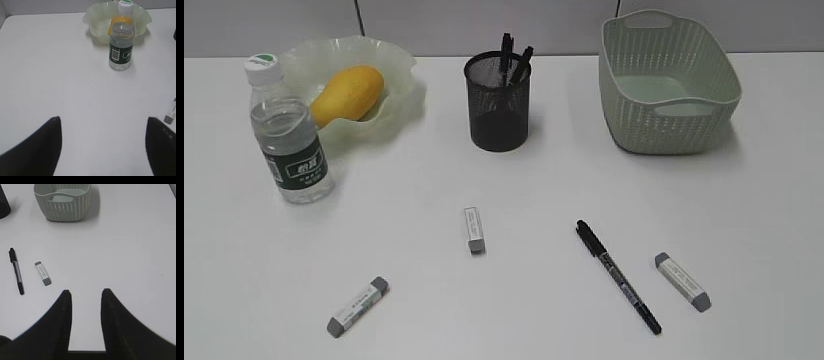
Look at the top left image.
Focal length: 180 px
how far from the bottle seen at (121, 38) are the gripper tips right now approx 32.0 centimetres
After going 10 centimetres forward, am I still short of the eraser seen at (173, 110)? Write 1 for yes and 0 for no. 1
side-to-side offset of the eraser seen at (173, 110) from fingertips Maybe 15.4 centimetres to the right.
